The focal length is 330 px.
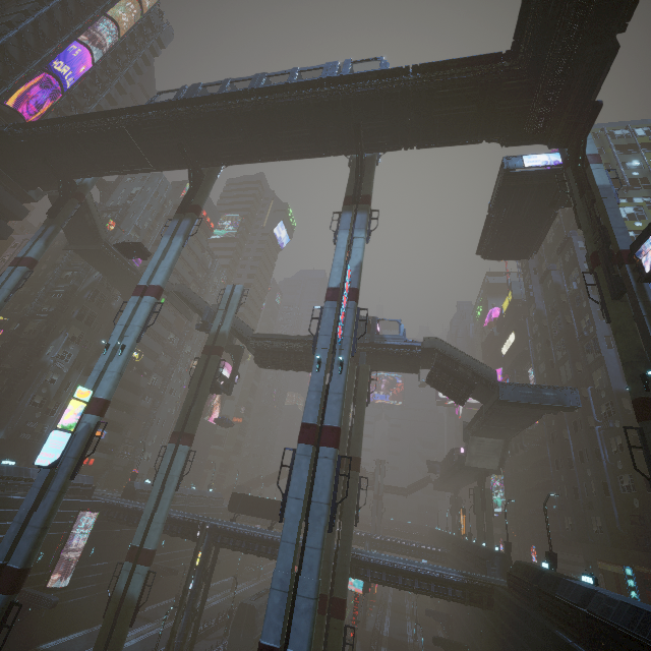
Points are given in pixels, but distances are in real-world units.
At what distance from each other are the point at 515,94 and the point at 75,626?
201ft

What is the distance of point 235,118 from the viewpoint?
85.6 ft

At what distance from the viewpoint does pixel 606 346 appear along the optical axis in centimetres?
3025

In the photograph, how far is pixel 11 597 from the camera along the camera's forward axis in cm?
1641

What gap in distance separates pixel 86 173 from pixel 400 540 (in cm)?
6643

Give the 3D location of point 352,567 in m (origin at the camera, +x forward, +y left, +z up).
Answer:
(28.73, -2.38, -21.33)

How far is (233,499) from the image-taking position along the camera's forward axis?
3881 centimetres

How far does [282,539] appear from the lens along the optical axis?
15.2 metres

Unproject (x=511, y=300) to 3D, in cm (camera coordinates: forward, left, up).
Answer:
(6038, -3443, 462)

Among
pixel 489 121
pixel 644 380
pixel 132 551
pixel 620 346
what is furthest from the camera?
pixel 132 551

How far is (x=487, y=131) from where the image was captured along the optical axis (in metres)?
24.0

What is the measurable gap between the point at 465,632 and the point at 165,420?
55.5 meters

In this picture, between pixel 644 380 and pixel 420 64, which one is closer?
pixel 644 380

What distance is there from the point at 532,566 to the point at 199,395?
29710 mm

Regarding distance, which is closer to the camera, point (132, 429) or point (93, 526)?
point (93, 526)

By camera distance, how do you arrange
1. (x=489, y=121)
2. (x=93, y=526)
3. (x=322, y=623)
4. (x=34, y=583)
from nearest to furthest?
1. (x=322, y=623)
2. (x=489, y=121)
3. (x=34, y=583)
4. (x=93, y=526)

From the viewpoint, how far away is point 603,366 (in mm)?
30062

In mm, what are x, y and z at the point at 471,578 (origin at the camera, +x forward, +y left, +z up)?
(26875, -12052, -20870)

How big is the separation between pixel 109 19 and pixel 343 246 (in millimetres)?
49542

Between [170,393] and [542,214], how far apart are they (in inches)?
2549

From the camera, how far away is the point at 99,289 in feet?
151

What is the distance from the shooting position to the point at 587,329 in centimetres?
3278

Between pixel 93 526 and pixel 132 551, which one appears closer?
pixel 132 551
